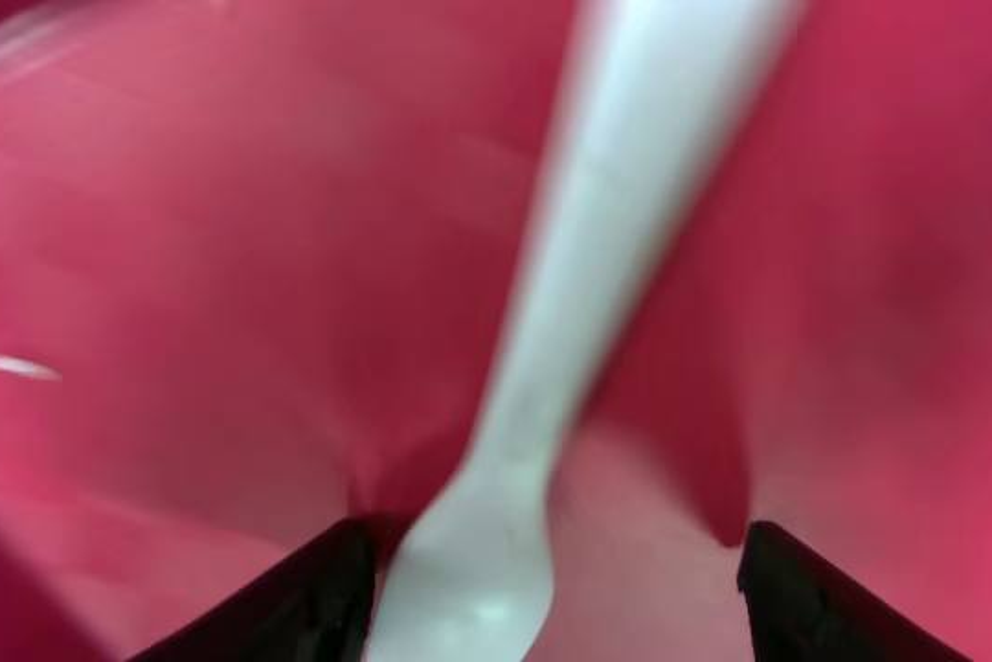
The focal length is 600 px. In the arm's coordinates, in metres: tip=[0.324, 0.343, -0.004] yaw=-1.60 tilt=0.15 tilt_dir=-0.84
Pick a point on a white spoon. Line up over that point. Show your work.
White spoon: at (669, 54)
Spot straight below the gripper: (554, 537)
Error right in the image ≈ 0.015 m
Error up in the image ≈ 0.072 m
Image right, in the arm's axes = (cos(yaw), sin(yaw)) = (cos(-1.60), sin(-1.60)) = (-0.029, -1.000)
Image up, in the arm's axes = (-sin(yaw), cos(yaw)) = (1.000, -0.029)
Move = error right × image right + error up × image up = 0.015 × (-0.029, -1.000) + 0.072 × (1.000, -0.029) = (0.072, -0.017) m
New position = tip + move = (0.324, 0.343) + (0.072, -0.017) = (0.396, 0.326) m
Length of the move = √(0.072² + (-0.017)²) = 0.074 m
Lined up before the move (within 0.02 m)? 0.074 ≥ 0.02, so no
